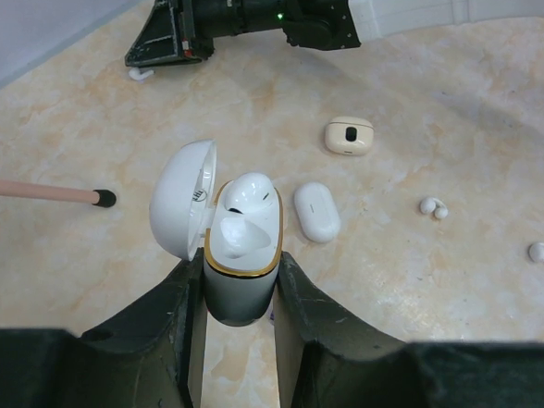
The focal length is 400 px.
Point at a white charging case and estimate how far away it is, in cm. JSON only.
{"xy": [315, 205], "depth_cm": 41.2}
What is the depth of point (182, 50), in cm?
46.2
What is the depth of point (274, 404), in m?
0.361
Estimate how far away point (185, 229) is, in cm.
11.2
